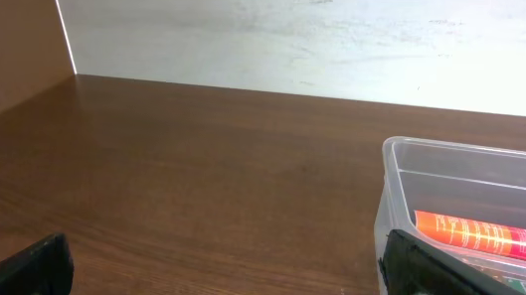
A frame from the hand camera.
Check whether the container near column 460, row 180 lies right of the TCP.

Yes

If the hand keeps moving straight where it points, how far until the fingertips are level with the container near column 460, row 180?

17.0 centimeters

